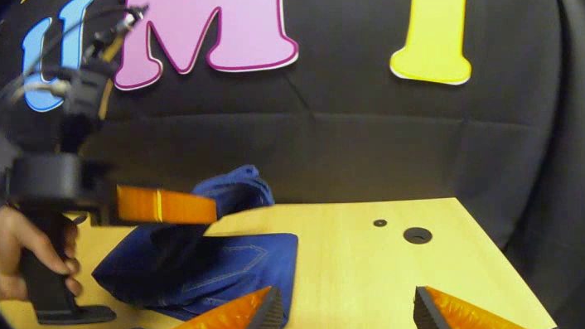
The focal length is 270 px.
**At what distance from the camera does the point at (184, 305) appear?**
Depth: 28.2 cm.

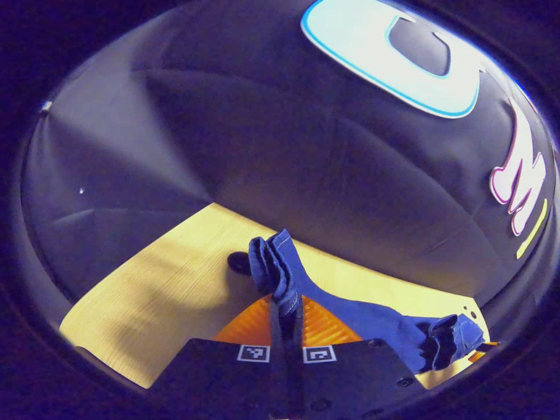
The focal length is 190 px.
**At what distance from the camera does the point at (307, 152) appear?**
Depth: 25.3 cm.

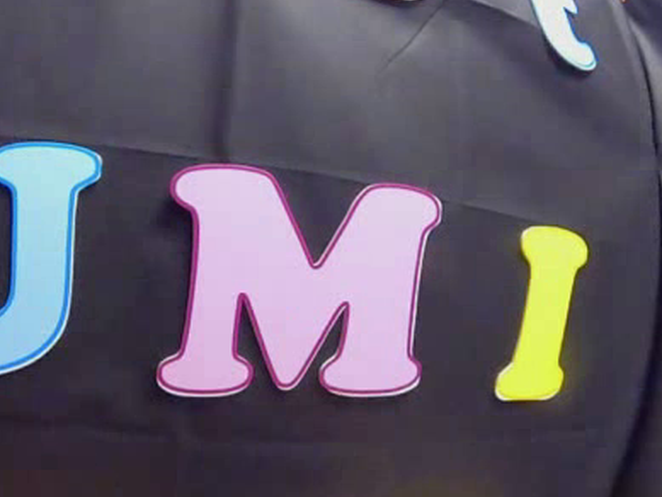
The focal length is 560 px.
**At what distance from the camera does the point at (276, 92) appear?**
Depth: 72.2 cm.

